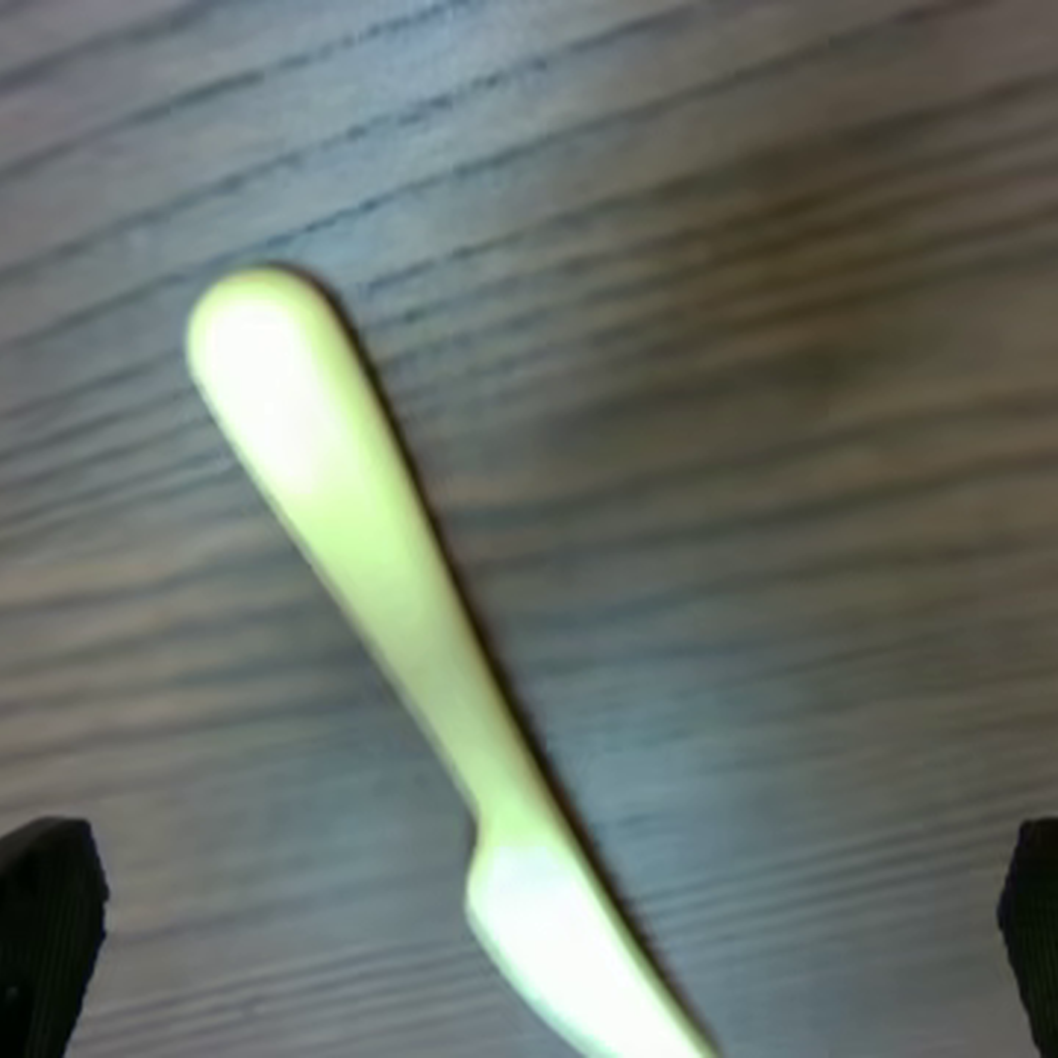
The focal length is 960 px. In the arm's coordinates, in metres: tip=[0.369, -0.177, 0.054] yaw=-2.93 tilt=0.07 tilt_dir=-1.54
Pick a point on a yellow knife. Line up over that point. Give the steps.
Yellow knife: pixel (274, 365)
Spot straight below the gripper: (534, 608)
Offset right in the picture: about -0.038 m
Offset up in the picture: about 0.039 m
Picture right, in the arm's axes = (cos(yaw), sin(yaw)) = (cos(-2.93), sin(-2.93)) = (-0.978, -0.210)
Picture up, in the arm's axes = (-sin(yaw), cos(yaw)) = (0.210, -0.978)
Move = offset right * picture right + offset up * picture up = -0.038 * (-0.978, -0.210) + 0.039 * (0.210, -0.978) = (0.045, -0.030) m
Goal = tip + move = (0.369, -0.177) + (0.045, -0.030) = (0.414, -0.207) m
Distance to move = sqrt(0.045^2 + (-0.030)^2) = 0.054 m
Lined up already (within 0.02 m)? 0.054 >= 0.02, so no
